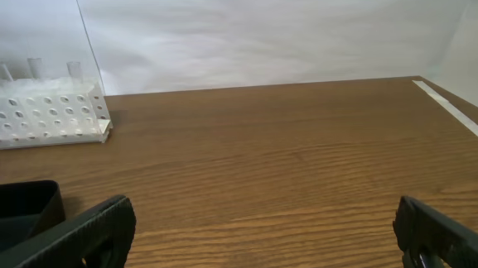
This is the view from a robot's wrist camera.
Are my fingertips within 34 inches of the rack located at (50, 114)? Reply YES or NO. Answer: YES.
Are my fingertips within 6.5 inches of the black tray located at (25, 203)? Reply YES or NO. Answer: NO.
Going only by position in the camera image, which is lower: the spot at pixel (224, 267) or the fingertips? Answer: The spot at pixel (224, 267).
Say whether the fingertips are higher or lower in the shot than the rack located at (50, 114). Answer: Lower.
